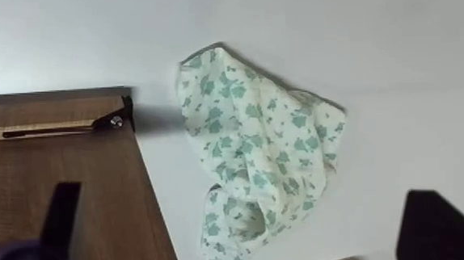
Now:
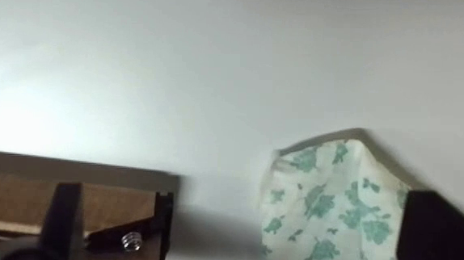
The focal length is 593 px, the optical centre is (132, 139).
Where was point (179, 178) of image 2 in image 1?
[130, 88]
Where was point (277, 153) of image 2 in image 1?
[180, 63]
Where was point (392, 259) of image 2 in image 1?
[248, 104]
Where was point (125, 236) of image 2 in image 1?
[112, 119]
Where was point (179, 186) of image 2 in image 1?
[131, 93]
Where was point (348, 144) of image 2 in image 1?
[216, 50]
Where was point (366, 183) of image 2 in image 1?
[228, 68]
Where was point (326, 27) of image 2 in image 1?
out of view
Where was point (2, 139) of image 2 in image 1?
[25, 85]
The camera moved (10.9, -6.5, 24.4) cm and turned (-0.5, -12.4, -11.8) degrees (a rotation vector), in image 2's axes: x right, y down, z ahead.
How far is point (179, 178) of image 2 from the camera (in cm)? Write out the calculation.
Same point in image 1: (130, 88)
Lens distortion: small
Corrected for the turn = (130, 88) rotated by (0.5, 12.4, 11.8) degrees = (271, 96)
Shift in x = 271 - 179 = 92 px
Pixels from centre = 271 - 132 = 139 px
Depth = (focal length · move right - pixels from centre · move ahead) / shift = (593 · 10.9 - 139 · 24.4) / 92 = (6463.7 - 3391.6) / 92 = 3072.1 / 92 = 33.4 cm
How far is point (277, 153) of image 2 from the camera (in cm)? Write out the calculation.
Same point in image 1: (180, 63)
Lens distortion: small
Corrected for the turn = (180, 63) rotated by (0.5, 12.4, 11.8) degrees = (329, 80)
Shift in y = 80 - 153 = -73 px
Pixels from centre = 80 - 139 = -59 px
Depth = (focal length · move down - pixels from centre · move ahead) / shift = (593 · (-6.5) - (-59) · 24.4) / (-73) = (-3854.5 - (-1439.6)) / (-73) = -2414.9 / (-73) = 33.1 cm
